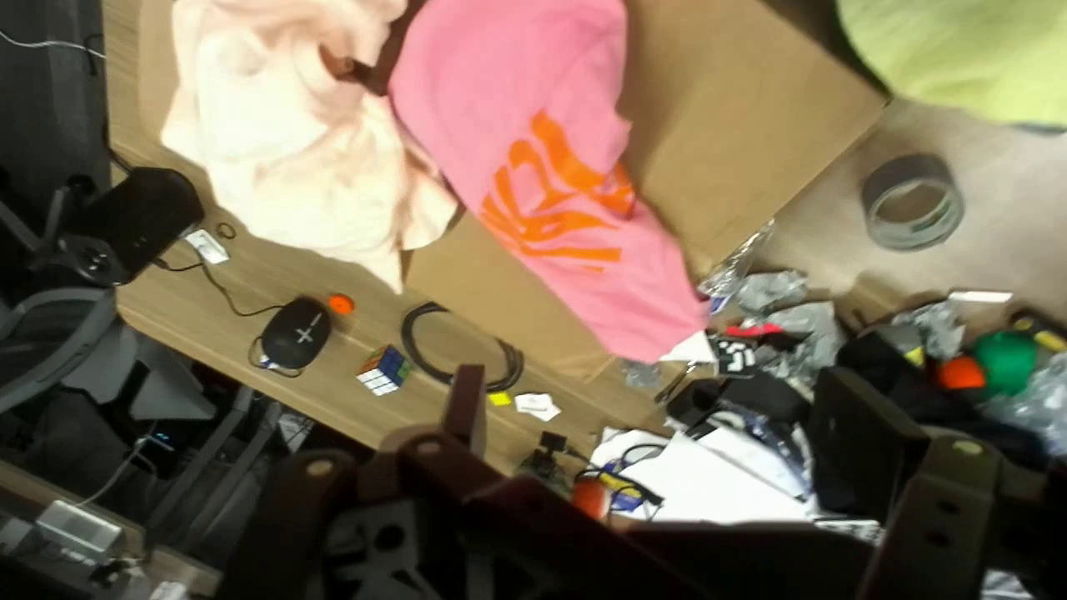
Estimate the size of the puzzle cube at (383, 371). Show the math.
Actual span ~ 8.5 cm
Opposite edges: (368, 389), (400, 354)
Span in pixels = sqrt((400 - 368)**2 + (389 - 354)**2) = 47 px
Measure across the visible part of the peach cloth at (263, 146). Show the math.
Actual span ~ 19.7 cm
Opposite edges: (167, 146), (417, 146)
Span in pixels = 417 - 167 = 250 px
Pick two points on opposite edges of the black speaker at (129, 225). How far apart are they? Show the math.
Actual span ~ 11.5 cm
Opposite edges: (103, 194), (156, 257)
Span in pixels = sqrt((156 - 103)**2 + (257 - 194)**2) = 82 px
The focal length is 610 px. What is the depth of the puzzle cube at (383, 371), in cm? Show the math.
Distance from the camera = focal length * actual span / span in pixels = 610 * 8.5 / 47 = 110.3 cm
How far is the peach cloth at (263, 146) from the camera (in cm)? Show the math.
Distance from the camera = focal length * actual span / span in pixels = 610 * 19.7 / 250 = 48.1 cm
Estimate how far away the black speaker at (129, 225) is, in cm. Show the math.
Distance from the camera = focal length * actual span / span in pixels = 610 * 11.5 / 82 = 85.5 cm
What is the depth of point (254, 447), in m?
2.94
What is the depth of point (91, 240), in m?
0.84
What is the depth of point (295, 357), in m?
1.02
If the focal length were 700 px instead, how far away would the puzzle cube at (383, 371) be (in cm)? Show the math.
Distance from the camera = focal length * actual span / span in pixels = 700 * 8.5 / 47 = 126.6 cm
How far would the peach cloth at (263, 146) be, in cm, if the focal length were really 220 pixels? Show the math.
Distance from the camera = focal length * actual span / span in pixels = 220 * 19.7 / 250 = 17.3 cm
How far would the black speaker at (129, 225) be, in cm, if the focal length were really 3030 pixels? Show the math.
Distance from the camera = focal length * actual span / span in pixels = 3030 * 11.5 / 82 = 424.9 cm
